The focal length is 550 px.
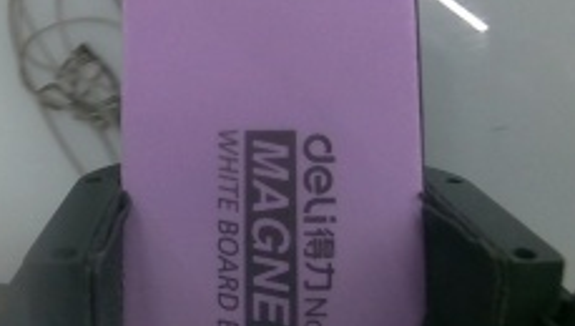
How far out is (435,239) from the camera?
79mm

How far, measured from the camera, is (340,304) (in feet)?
0.247

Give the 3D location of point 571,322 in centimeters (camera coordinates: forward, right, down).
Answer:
(6.9, 3.3, 1.9)

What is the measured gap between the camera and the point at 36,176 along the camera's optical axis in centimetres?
15.5

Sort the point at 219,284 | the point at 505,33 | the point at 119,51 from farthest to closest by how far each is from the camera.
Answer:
the point at 119,51 > the point at 505,33 > the point at 219,284

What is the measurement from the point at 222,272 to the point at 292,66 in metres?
0.031

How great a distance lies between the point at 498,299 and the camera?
7.0 centimetres

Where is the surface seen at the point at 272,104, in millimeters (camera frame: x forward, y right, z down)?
(78, -2, -8)

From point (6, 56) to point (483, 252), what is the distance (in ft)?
0.505

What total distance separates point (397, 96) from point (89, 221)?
4.6cm

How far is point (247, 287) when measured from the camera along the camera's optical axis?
75 mm

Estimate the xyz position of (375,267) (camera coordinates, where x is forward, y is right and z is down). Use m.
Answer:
(0.077, 0.012, 0.014)

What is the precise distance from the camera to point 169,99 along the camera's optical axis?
0.257ft

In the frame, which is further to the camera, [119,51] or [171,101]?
[119,51]

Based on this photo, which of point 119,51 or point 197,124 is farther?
point 119,51

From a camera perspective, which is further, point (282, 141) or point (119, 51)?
point (119, 51)

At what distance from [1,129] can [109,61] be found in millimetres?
47

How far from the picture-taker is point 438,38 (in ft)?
0.385

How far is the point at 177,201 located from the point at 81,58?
0.313 ft

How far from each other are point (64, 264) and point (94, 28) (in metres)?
0.107

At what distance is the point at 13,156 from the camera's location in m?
0.160

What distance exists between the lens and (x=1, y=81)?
16.5 cm

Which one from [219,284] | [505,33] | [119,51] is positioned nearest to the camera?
[219,284]
